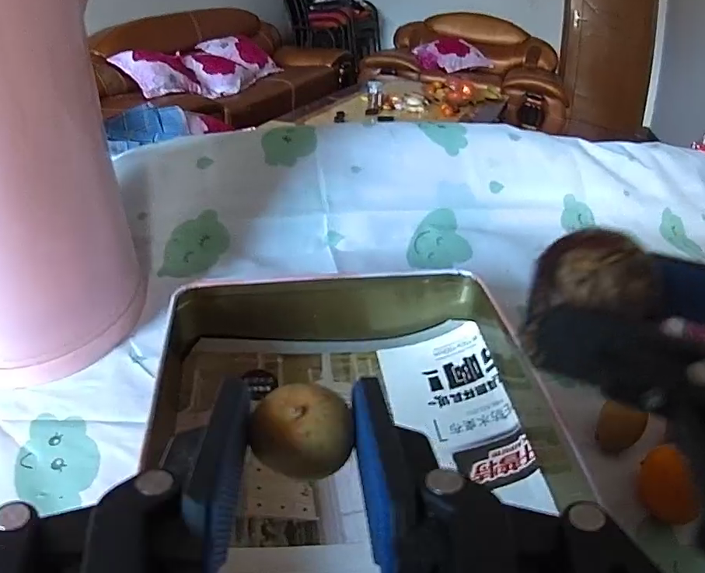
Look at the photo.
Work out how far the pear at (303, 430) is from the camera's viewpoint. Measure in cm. 11cm
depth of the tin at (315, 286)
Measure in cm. 23cm
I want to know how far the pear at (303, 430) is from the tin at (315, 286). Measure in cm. 13cm
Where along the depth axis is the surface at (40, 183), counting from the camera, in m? 0.19m
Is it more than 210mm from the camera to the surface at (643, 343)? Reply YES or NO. NO
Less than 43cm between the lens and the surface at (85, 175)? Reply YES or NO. YES
